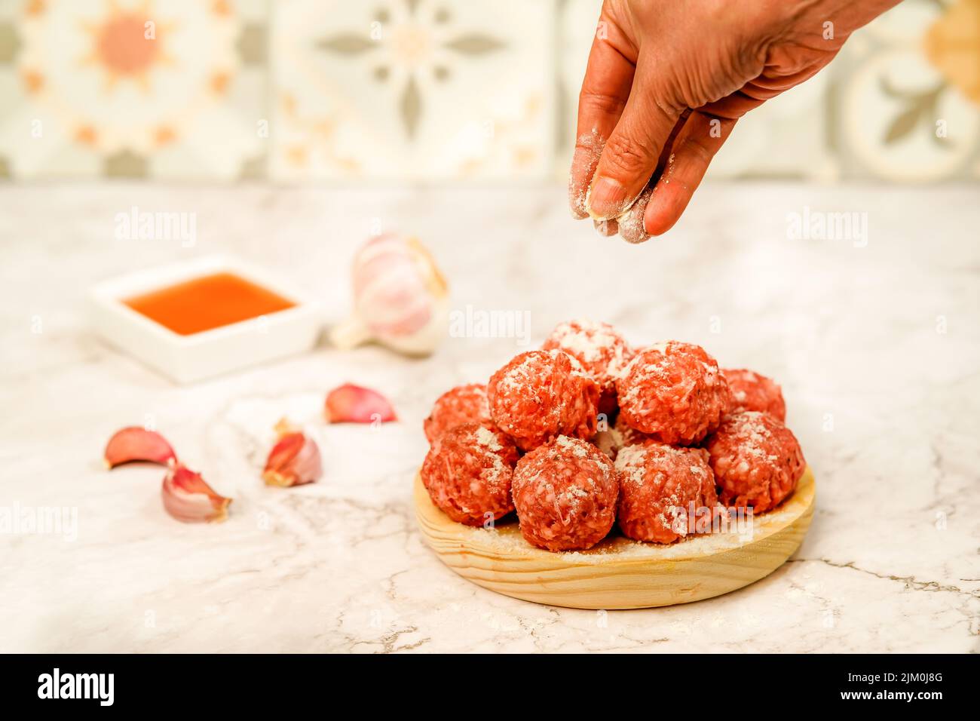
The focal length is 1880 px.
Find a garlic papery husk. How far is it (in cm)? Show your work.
Position in the image: (396, 297)
Endpoints: (394, 348), (398, 235)
Apparent size = √((398 - 394)² + (348 - 235)²) = 113 px
True size ≈ 4.9 cm
Distance = focal length × true size / apparent size = 1880 × 4.9 / 113 = 81.5 cm
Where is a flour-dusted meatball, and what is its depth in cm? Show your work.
Position in the image: (673, 392)
Endpoints: (617, 384), (727, 401)
Apparent size = √((727 - 617)² + (401 - 384)²) = 111 px
True size ≈ 3.8 cm
Distance = focal length × true size / apparent size = 1880 × 3.8 / 111 = 64.4 cm
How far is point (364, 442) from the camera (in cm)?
75.9
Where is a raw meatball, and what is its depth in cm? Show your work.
Position in the image: (565, 495)
Endpoints: (561, 550), (569, 439)
Apparent size = √((569 - 561)² + (550 - 439)²) = 111 px
True size ≈ 3.7 cm
Distance = focal length × true size / apparent size = 1880 × 3.7 / 111 = 62.7 cm
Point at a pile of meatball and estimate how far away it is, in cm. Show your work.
Position in the image: (610, 441)
Endpoints: (430, 447), (792, 436)
Apparent size = √((792 - 430)² + (447 - 436)²) = 362 px
True size ≈ 12.4 cm
Distance = focal length × true size / apparent size = 1880 × 12.4 / 362 = 64.4 cm
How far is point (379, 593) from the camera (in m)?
0.65
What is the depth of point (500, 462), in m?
0.65
